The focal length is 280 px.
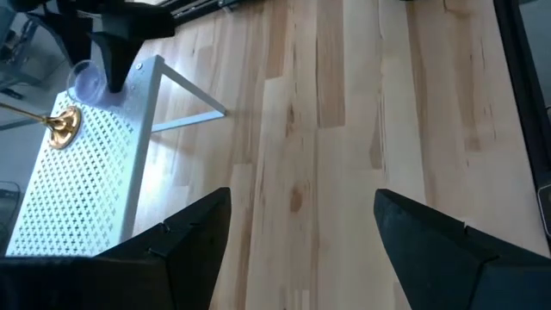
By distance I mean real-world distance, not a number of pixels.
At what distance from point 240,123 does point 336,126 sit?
16.3 centimetres

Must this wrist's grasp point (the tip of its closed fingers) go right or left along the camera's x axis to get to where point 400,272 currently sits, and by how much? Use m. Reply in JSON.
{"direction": "right", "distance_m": 0.029}

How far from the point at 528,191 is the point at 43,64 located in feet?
13.551

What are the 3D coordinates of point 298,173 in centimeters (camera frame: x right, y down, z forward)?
(2.9, 2.3, 38.8)

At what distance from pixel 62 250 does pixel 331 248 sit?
1.035ft

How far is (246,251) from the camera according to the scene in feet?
1.266

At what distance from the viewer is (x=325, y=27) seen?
0.447m

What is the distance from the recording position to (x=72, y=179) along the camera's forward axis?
1.174ft

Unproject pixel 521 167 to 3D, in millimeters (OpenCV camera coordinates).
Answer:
(245, 10, 277)

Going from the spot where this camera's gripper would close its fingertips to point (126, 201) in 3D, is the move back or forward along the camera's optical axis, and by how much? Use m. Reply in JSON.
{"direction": "forward", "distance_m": 0.187}

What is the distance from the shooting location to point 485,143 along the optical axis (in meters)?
0.297

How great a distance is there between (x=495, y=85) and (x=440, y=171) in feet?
0.380

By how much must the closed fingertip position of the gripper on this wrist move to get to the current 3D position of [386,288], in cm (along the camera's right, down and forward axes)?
(10.8, 12.1, 18.8)

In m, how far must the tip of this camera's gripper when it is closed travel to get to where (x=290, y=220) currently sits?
0.270

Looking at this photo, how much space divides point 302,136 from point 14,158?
3.687m

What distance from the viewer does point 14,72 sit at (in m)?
2.859

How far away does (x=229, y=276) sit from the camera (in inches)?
15.20

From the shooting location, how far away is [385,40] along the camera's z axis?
39.1 centimetres

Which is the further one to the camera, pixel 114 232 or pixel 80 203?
pixel 80 203

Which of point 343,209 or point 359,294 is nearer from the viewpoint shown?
point 359,294

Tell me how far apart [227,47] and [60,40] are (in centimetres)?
28.2

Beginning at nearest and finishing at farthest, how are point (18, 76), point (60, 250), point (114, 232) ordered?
point (114, 232) < point (60, 250) < point (18, 76)

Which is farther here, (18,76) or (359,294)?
(18,76)

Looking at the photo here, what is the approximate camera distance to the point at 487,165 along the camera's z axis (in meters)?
0.290

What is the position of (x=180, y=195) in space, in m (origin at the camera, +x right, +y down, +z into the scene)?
(-0.166, 0.066, 0.475)

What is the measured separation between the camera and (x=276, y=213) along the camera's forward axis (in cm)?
38.3

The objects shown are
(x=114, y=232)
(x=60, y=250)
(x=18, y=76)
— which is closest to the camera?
(x=114, y=232)
